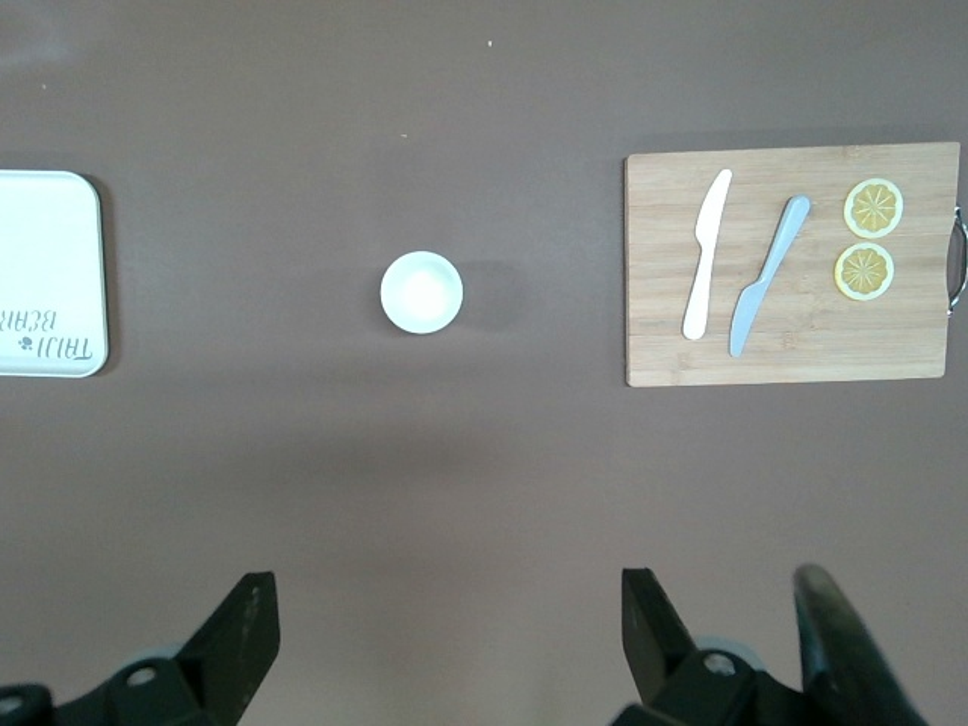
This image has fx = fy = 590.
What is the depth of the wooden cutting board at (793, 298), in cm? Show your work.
Actual size: about 23.6 cm
Endpoints: (789, 149), (796, 380)
Apparent size = sqrt((796 - 789)^2 + (380 - 149)^2) = 231 px
Distance = focal length * actual size / apparent size = 590 * 23.6 / 231 = 60.3 cm
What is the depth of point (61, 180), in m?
0.621
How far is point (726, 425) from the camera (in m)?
0.628
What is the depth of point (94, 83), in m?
0.610
